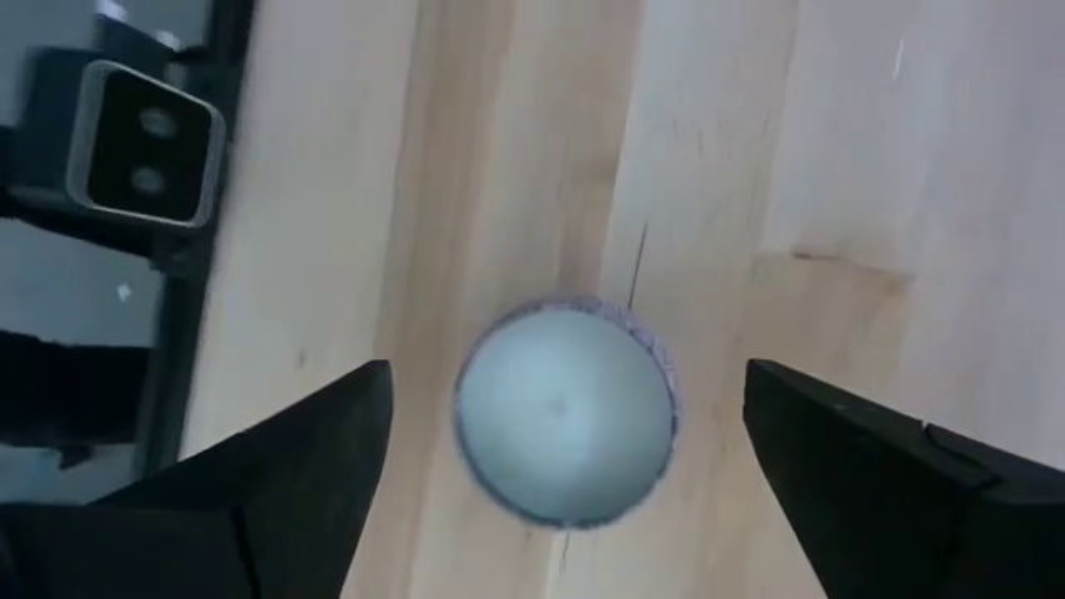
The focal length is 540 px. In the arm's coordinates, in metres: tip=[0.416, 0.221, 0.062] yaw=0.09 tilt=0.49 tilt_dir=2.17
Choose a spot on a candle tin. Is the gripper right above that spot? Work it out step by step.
Candle tin: pixel (566, 435)
Going straight down, the gripper lands at: (602, 379)
Gap right in the image: about -0.009 m
Gap up in the image: about -0.015 m
Image right, in the arm's axes = (cos(yaw), sin(yaw)) = (cos(0.09), sin(0.09)) = (0.996, 0.090)
Image up, in the arm's axes = (-sin(yaw), cos(yaw)) = (-0.090, 0.996)
Move = gap right * image right + gap up * image up = -0.009 * (0.996, 0.090) + (-0.015) * (-0.090, 0.996) = (-0.008, -0.016) m
Target = tip + move = (0.416, 0.221) + (-0.008, -0.016) = (0.408, 0.205) m
Distance to move = sqrt((-0.008)^2 + (-0.016)^2) = 0.018 m
Lined up (within 0.02 m)? 0.018 < 0.02, so yes
